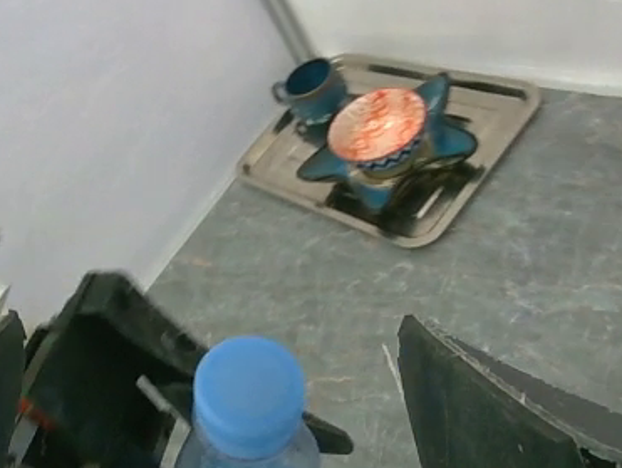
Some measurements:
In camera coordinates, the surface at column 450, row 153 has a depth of 76.8 cm.
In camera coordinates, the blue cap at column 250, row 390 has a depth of 18.8 cm.
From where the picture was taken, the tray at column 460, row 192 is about 76.4 cm away.
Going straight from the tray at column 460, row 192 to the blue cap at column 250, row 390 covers 61.1 cm.
